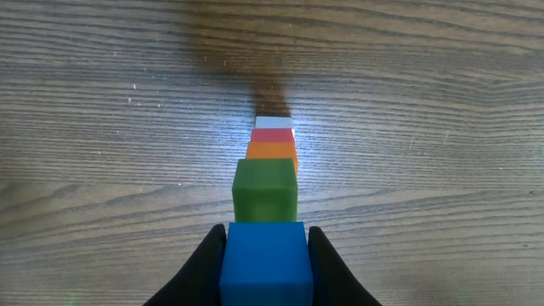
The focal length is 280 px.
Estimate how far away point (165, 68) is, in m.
0.19
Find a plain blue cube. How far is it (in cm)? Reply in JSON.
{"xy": [267, 280], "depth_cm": 7.3}
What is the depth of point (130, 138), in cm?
20.9
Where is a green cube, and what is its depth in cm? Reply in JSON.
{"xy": [265, 187], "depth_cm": 11.1}
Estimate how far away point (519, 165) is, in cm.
22.3
